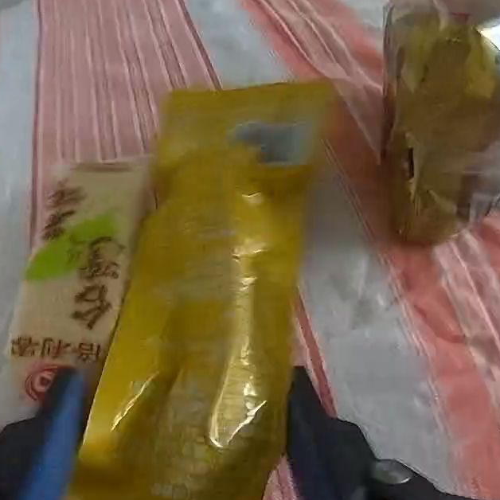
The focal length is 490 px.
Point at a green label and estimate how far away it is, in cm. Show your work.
Pixel: (68, 248)
Endpoints: (25, 279), (115, 220)
Span in the image = sqrt((115 - 25)^2 + (279 - 220)^2) = 108 px
Real span ≈ 3.2 cm
Depth = focal length * real span / span in the image = 490 * 3.2 / 108 = 14.5 cm
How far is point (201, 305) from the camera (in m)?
0.12
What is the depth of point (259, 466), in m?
0.10
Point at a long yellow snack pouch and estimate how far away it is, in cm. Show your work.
Pixel: (204, 334)
Endpoints: (114, 329), (292, 366)
Span in the image = sqrt((292 - 114)^2 + (366 - 329)^2) = 182 px
Real span ≈ 4.5 cm
Depth = focal length * real span / span in the image = 490 * 4.5 / 182 = 12.1 cm
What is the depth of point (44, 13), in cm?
26.2
